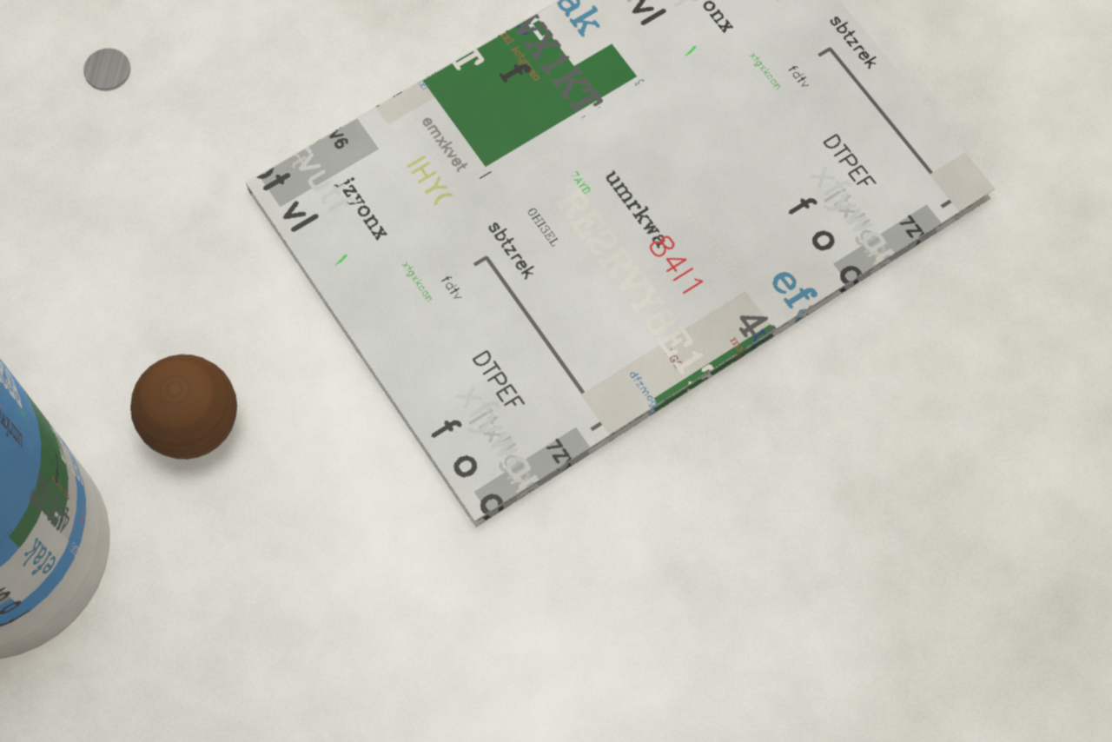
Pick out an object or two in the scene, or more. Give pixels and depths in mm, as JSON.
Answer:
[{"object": "coin", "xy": [107, 69], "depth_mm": 801}]

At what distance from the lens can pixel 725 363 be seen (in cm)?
75.7

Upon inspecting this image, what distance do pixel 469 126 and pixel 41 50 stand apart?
185 mm

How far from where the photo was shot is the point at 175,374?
2.346ft

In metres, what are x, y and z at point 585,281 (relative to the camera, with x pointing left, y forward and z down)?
(-0.011, 0.760, -0.035)

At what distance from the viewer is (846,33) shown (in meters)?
0.799

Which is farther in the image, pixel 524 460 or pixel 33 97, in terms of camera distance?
pixel 33 97

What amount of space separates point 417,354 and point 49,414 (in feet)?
0.477

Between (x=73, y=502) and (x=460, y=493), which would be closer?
(x=73, y=502)

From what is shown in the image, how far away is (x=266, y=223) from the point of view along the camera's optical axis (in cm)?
77.9

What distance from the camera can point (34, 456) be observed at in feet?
2.055

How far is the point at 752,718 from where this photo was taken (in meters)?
0.710

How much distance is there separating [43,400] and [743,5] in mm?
327

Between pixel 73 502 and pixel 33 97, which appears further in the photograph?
pixel 33 97

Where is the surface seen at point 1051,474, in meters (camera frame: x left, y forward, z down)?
(-0.191, 0.742, 0.040)

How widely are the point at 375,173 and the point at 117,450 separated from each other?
0.150 meters

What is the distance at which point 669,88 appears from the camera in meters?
0.790

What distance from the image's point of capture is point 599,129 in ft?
2.570
